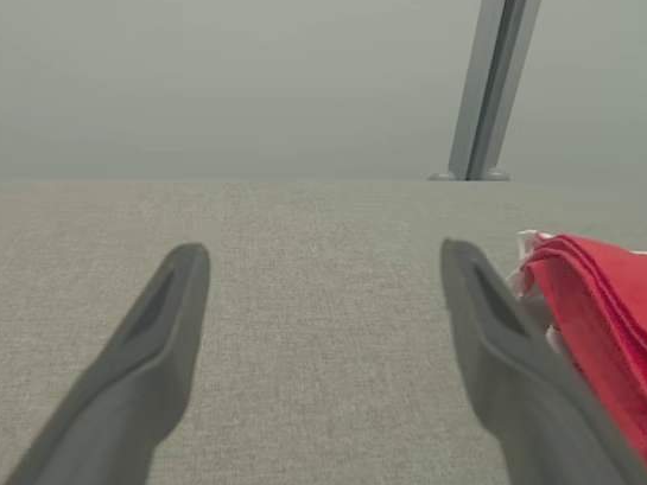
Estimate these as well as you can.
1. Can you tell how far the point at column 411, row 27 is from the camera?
0.625m.
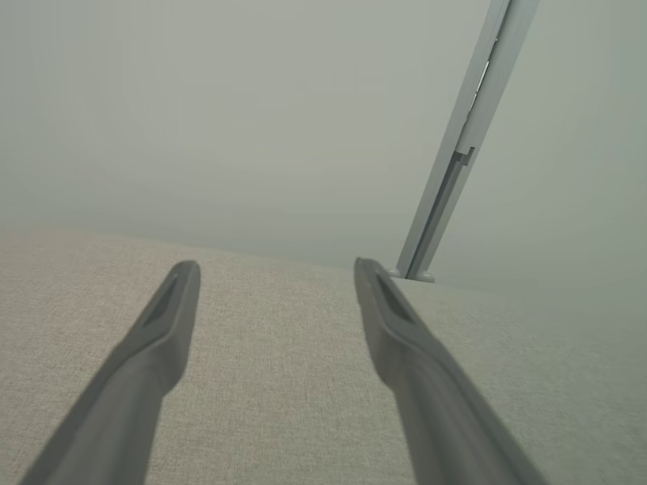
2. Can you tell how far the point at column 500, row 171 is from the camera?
0.727m.
